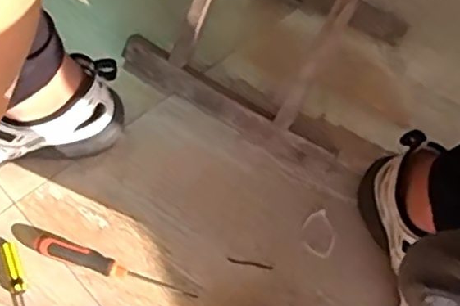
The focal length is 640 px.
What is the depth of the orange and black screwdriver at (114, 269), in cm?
63.5
